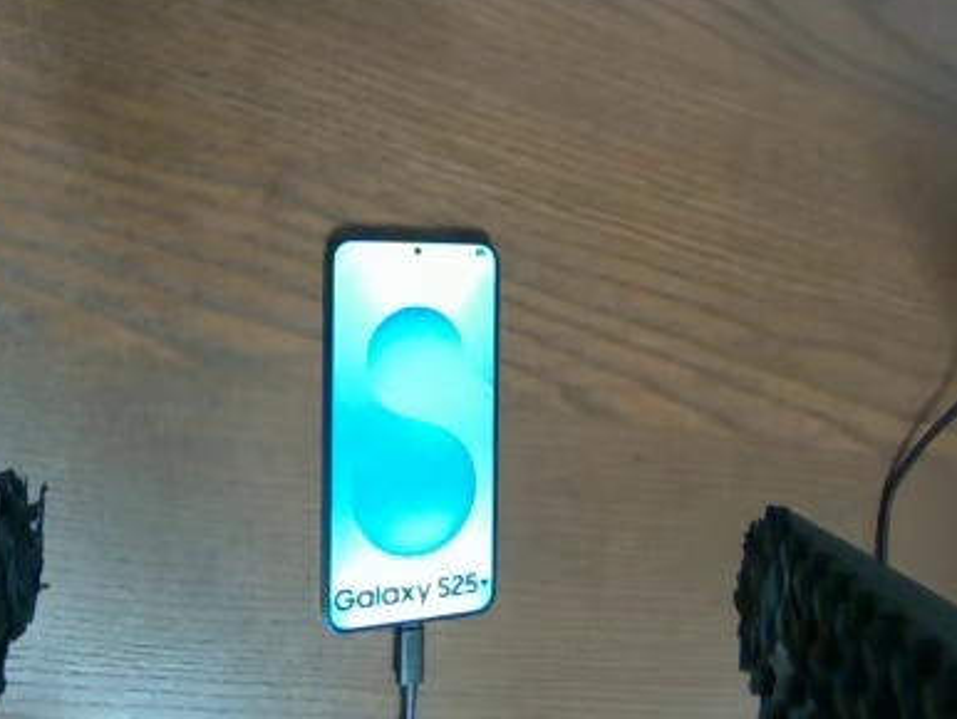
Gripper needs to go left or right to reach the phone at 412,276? Right.
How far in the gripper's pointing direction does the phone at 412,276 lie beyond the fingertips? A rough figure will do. Roughly 0.23 m.
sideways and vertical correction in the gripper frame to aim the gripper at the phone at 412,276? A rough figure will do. Right by 0.01 m / down by 0.07 m.
